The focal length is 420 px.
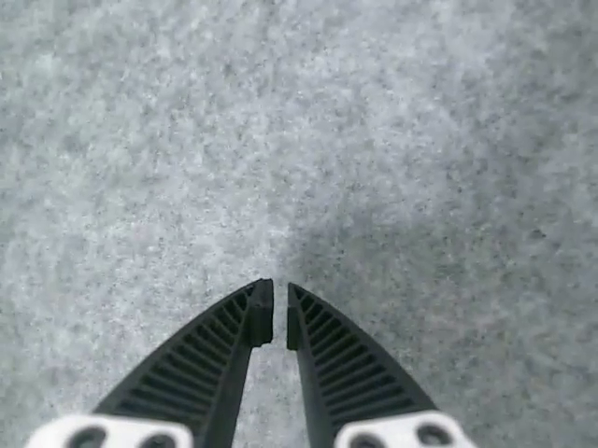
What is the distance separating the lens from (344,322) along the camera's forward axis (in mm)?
108

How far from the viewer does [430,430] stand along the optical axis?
0.075 m

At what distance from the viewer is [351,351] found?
0.325 ft

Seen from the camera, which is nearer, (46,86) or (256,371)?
(256,371)

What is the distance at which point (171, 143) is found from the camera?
152 millimetres

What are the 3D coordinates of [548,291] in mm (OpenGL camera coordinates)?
(70, -20, -124)

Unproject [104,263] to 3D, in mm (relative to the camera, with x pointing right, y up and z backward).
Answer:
(-74, -14, -154)

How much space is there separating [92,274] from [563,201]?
159mm

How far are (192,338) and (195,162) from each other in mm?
69

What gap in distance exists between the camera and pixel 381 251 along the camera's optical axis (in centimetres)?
13.4

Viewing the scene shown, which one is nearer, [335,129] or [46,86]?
[335,129]

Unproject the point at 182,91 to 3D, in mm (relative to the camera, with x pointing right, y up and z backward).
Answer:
(-45, 48, -152)

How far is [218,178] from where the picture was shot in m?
0.147

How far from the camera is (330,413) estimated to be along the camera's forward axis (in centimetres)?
8.3

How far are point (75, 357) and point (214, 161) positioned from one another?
0.087 meters

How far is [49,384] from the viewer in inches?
6.08

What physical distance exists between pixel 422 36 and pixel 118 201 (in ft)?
0.392

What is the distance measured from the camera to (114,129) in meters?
0.157

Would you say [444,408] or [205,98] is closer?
[444,408]

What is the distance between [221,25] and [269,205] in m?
0.067

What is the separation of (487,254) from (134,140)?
0.418 ft
